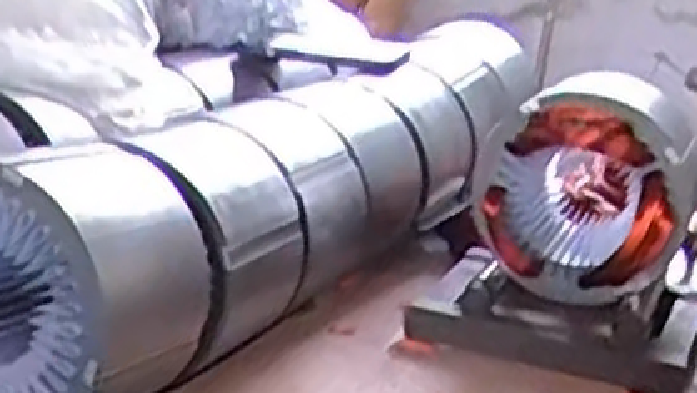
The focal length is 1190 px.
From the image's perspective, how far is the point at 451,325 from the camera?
883mm

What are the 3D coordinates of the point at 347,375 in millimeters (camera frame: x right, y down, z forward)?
(-1, 122, 806)

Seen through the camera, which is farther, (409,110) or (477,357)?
(409,110)

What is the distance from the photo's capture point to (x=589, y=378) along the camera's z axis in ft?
2.682

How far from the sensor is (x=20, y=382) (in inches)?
24.66

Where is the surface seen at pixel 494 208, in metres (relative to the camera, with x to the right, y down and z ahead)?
(0.112, 0.010, 0.911)

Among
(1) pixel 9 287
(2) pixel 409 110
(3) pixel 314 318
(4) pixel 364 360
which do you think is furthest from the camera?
(2) pixel 409 110

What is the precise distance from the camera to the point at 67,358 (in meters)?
0.612

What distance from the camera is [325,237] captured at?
910 mm

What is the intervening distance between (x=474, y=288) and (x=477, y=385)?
9.0 centimetres

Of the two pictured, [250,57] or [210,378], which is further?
[250,57]

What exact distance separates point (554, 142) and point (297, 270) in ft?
0.730

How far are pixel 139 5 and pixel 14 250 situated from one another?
1.521 feet

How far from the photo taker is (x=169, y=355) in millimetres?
709

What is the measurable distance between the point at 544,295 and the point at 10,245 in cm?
45.8

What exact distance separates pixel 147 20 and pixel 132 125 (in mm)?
148

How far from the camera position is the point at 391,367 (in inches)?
33.70

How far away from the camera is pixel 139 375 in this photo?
0.709 meters

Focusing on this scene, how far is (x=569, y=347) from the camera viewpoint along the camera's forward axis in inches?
34.41

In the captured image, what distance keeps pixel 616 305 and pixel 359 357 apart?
0.202 meters

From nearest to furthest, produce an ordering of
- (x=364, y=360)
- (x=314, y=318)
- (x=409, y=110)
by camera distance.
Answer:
(x=364, y=360), (x=314, y=318), (x=409, y=110)

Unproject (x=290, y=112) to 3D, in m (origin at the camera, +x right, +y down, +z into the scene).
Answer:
(-0.046, -0.067, 0.953)

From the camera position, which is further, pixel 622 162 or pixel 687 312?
pixel 687 312
